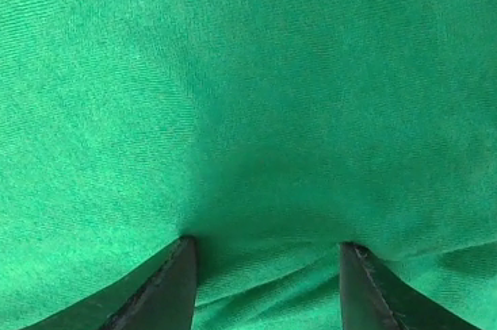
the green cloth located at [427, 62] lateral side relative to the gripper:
right
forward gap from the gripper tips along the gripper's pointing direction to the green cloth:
1.5 centimeters
